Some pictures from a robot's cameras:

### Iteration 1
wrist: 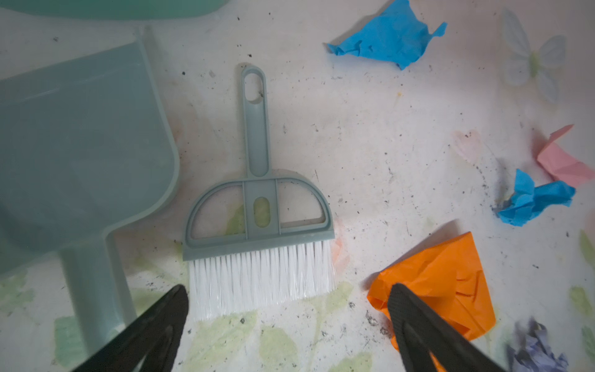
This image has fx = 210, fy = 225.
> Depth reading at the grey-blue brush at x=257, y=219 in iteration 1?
About 6.2 inches

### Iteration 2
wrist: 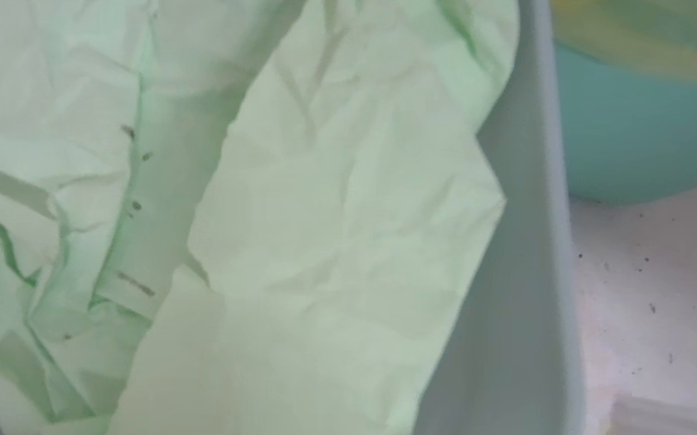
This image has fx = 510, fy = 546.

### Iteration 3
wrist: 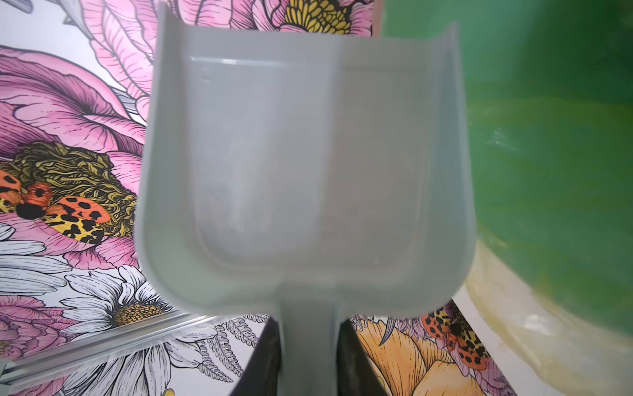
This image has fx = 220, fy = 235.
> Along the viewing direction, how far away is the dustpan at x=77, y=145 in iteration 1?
About 5.4 inches

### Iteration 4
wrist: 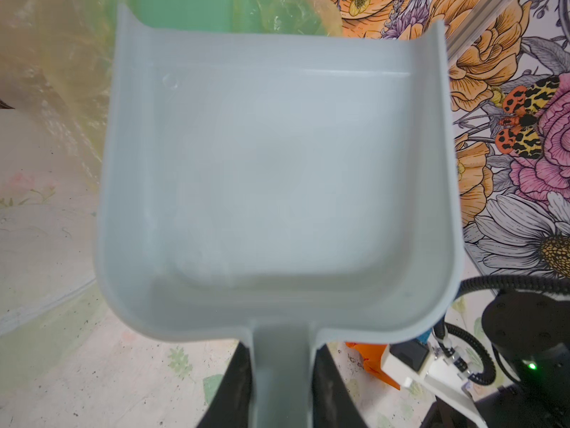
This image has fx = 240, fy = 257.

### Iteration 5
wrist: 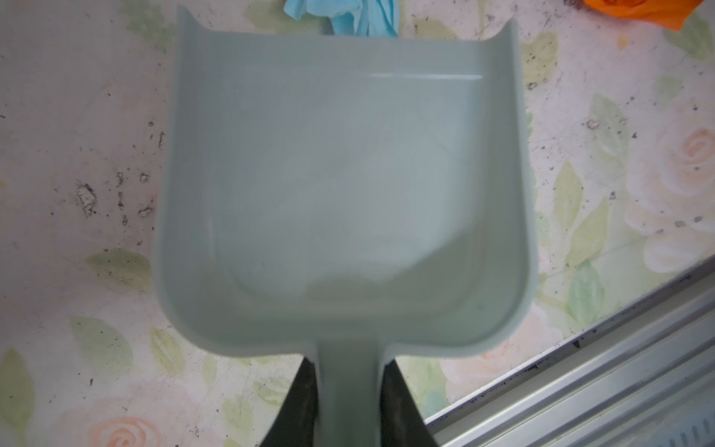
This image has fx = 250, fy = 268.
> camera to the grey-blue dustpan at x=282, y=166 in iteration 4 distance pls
About 4.0 inches
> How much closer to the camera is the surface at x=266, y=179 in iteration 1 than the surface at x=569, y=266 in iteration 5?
1.0 inches
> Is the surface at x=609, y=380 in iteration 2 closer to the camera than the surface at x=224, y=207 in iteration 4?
No
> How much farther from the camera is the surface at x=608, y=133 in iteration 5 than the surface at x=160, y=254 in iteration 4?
3.1 inches
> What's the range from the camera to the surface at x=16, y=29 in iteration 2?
About 3.4 inches
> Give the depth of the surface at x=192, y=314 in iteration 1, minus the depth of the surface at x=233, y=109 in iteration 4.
1.7 inches
